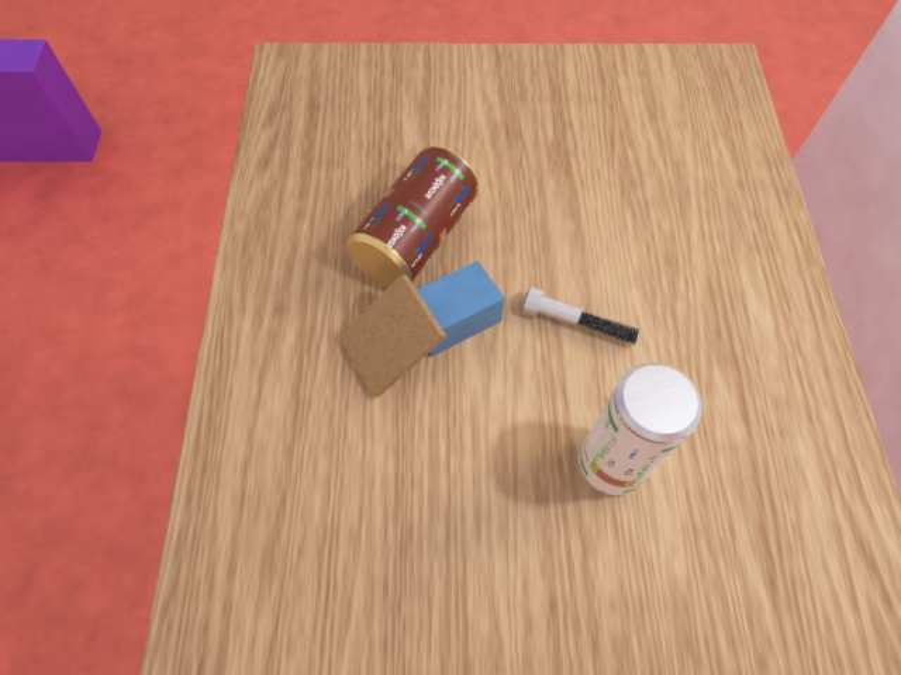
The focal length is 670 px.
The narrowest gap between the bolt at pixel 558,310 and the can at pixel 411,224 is 0.087m.
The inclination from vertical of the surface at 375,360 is 54 deg.
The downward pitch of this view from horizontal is 62 deg.
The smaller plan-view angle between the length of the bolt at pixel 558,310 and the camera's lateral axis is 22 deg.
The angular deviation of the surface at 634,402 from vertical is 89 deg.
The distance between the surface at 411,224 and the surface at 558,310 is 0.144m.
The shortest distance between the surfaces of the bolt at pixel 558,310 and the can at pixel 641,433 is 0.077m.
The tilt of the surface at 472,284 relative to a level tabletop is 0 deg.
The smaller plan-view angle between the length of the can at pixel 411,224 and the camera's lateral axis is 59 deg.
